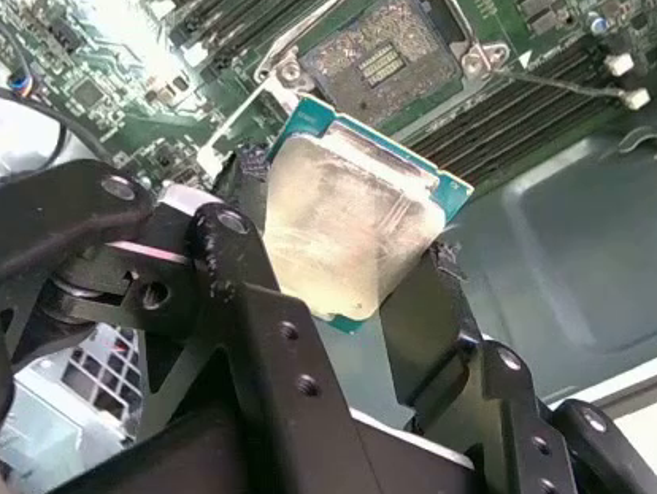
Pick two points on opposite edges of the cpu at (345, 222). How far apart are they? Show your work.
True span: about 4.2 cm
Edge pixels: (265, 176), (417, 263)
Span in the image = sqrt((417 - 265)^2 + (263 - 176)^2) = 175 px
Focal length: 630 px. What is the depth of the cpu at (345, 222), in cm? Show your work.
Distance = focal length * true span / span in the image = 630 * 4.2 / 175 = 15.1 cm
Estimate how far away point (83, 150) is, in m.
0.336
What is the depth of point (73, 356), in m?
0.330
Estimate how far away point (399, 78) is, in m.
0.294
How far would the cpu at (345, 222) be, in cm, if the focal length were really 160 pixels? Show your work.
Distance = focal length * true span / span in the image = 160 * 4.2 / 175 = 3.8 cm
